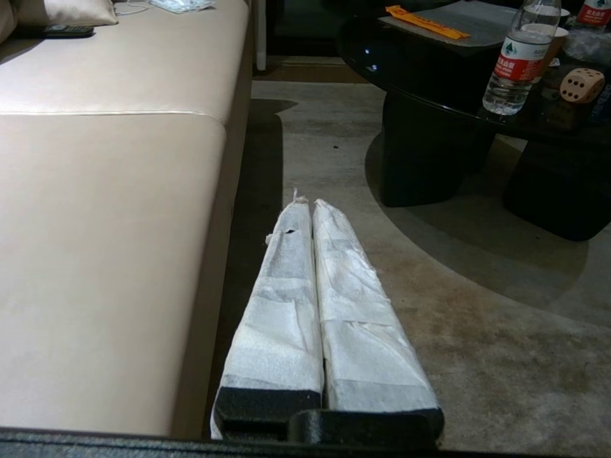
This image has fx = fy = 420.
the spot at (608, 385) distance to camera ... 86.6 centimetres
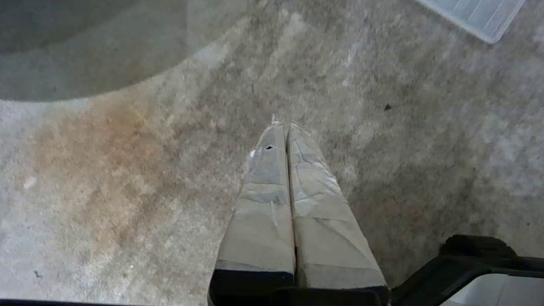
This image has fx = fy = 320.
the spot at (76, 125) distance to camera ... 59.8 centimetres
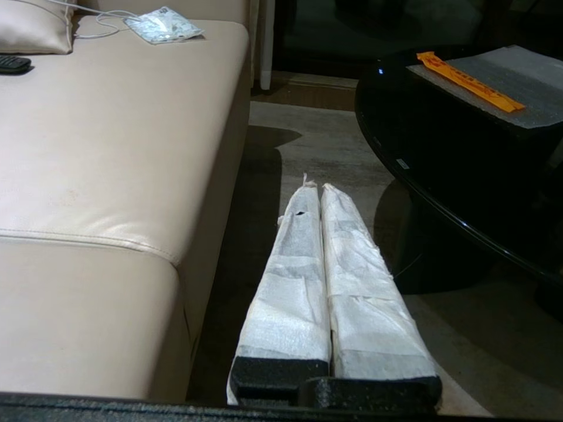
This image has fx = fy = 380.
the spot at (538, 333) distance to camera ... 88.3 centimetres
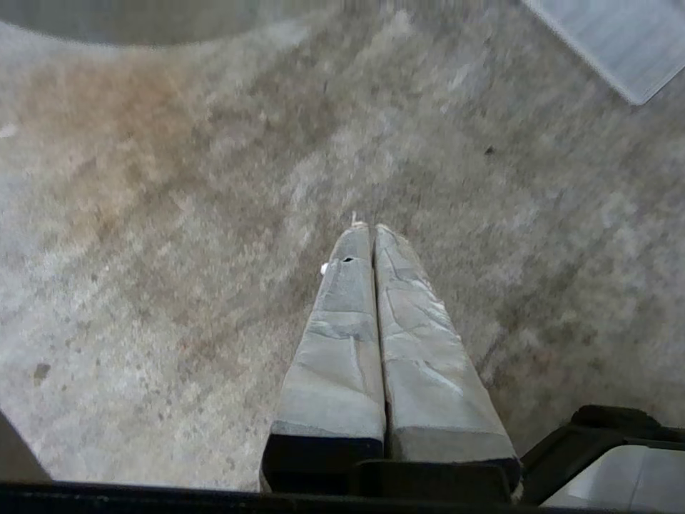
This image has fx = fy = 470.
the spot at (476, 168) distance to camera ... 66.6 centimetres
